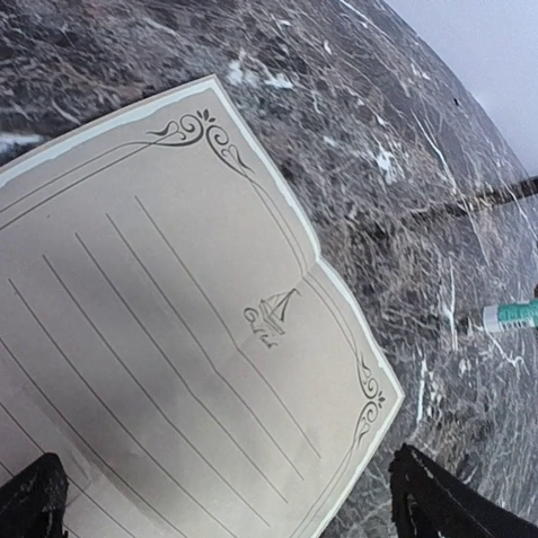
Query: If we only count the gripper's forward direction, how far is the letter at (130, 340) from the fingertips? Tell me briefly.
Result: Looking down the gripper's axis, the fingertips are behind the letter at (130, 340) by 3.5 centimeters.
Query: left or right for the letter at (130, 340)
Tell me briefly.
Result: Relative to the gripper, the letter at (130, 340) is on the left.
